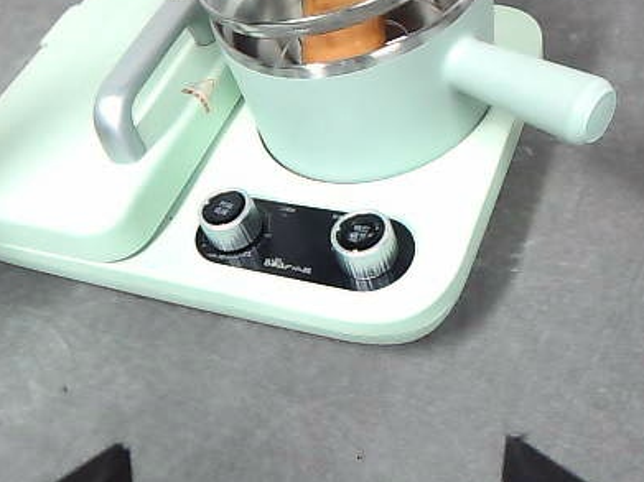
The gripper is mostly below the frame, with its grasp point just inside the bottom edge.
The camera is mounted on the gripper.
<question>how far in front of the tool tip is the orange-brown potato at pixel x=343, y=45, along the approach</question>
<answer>Estimated 28.5 cm.</answer>
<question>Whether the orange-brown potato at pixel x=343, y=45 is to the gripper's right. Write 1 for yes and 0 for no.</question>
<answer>1</answer>
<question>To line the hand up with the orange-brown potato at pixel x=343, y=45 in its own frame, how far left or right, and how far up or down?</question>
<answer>Go 1.5 cm right and 5.1 cm up.</answer>
